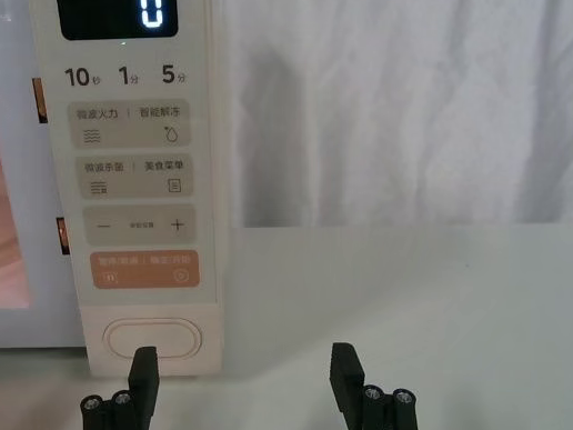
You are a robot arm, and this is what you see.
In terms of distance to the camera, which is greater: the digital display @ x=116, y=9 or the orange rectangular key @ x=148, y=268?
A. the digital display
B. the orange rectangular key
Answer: B
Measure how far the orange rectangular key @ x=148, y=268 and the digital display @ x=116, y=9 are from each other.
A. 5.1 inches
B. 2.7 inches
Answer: A
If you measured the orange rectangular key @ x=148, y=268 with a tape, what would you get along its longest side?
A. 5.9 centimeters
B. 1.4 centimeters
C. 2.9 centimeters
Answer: A
